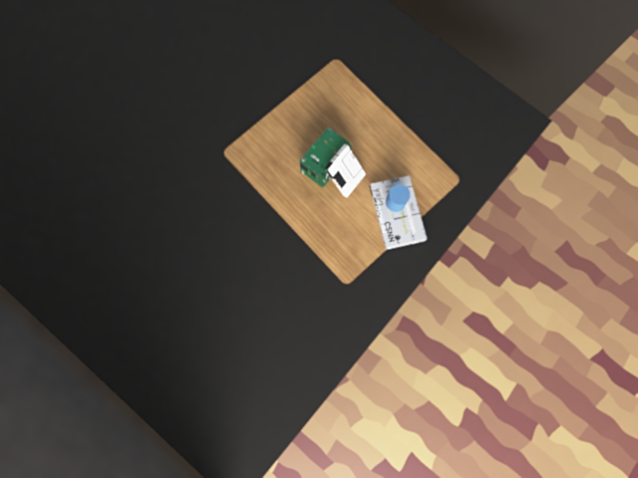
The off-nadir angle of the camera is 12 degrees.
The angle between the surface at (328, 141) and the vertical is 90 degrees.
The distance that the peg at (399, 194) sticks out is 4cm.
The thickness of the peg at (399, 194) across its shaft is 3cm.
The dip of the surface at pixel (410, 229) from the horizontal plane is 0 degrees.
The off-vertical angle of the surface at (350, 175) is 35 degrees.
